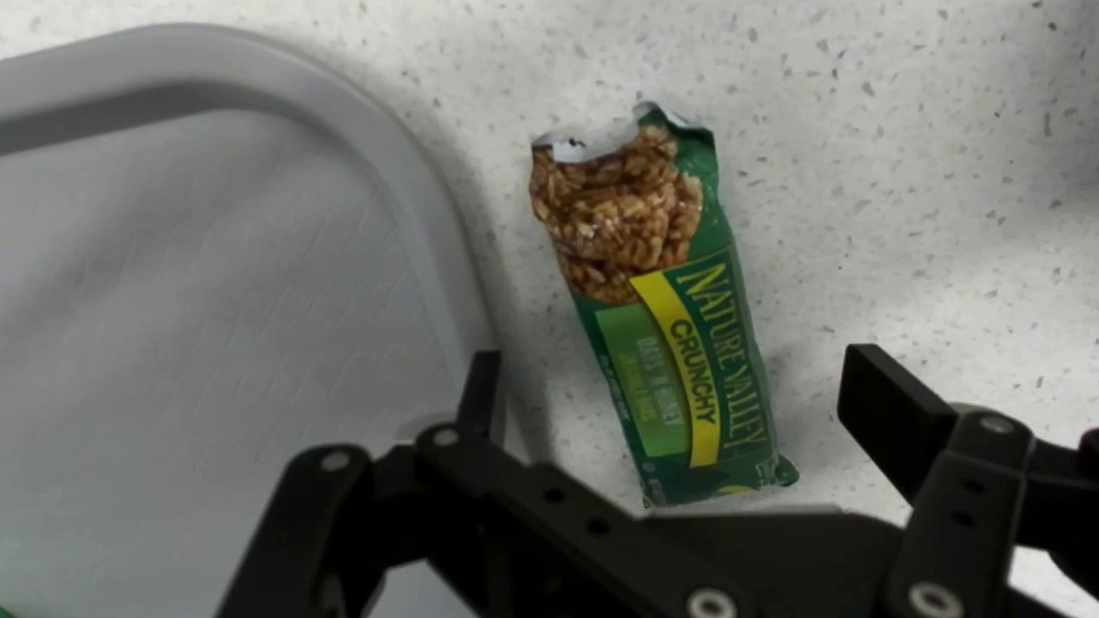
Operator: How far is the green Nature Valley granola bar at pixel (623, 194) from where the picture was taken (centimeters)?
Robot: Roughly 14.4 cm.
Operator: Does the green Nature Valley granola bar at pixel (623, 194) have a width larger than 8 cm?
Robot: no
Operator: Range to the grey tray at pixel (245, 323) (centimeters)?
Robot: It's about 18.4 cm away.
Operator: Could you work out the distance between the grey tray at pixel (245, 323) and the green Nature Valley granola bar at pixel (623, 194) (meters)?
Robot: About 0.118 m, straight-line.
